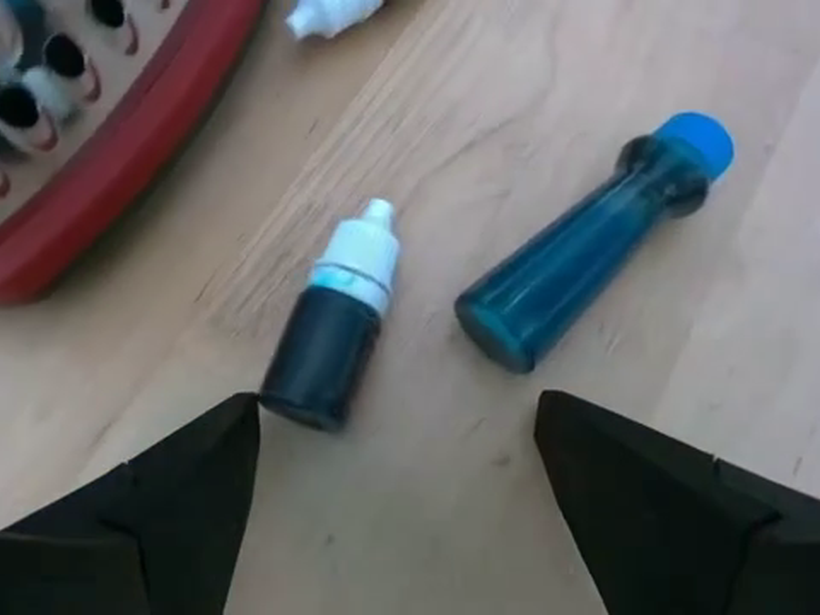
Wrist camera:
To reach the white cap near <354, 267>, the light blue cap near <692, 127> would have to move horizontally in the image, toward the left.
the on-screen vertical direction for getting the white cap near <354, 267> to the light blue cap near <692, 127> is up
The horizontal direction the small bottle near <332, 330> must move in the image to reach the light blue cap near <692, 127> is right.
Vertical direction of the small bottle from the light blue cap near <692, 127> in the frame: down
